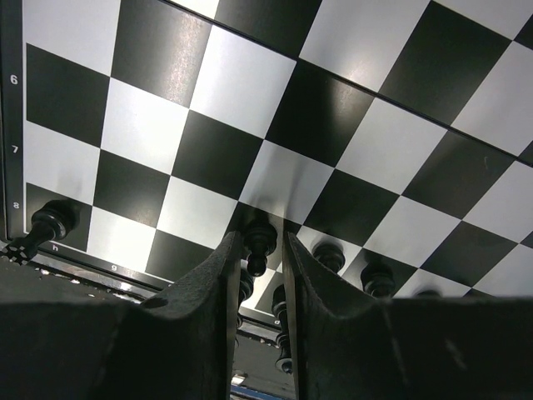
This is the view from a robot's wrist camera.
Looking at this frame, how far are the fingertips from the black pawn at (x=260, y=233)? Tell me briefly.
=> Around 4 mm, I'd say.
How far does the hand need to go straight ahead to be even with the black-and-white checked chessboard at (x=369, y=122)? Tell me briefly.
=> Roughly 20 mm ahead of the tips.
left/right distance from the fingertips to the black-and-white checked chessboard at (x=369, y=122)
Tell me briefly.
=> That's 42 mm right.
